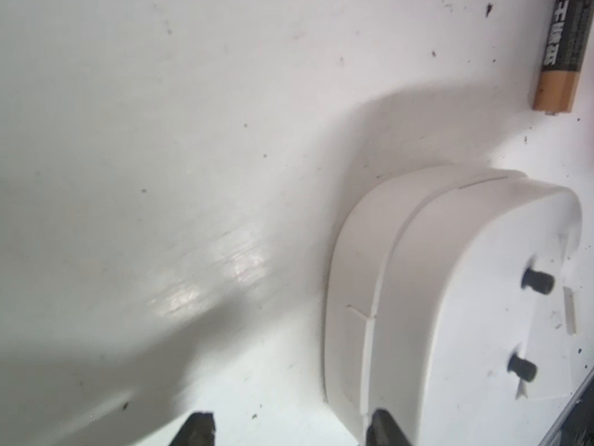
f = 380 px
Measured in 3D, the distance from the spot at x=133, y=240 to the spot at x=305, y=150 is 0.046 meters.
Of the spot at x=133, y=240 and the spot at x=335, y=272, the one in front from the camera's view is the spot at x=133, y=240.
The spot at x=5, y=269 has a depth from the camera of 0.069 meters.
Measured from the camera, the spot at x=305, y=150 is 0.100 meters away.
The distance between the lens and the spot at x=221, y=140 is 0.085 meters.
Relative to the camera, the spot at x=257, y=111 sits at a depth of 0.088 meters.
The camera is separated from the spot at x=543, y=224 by 0.111 meters.
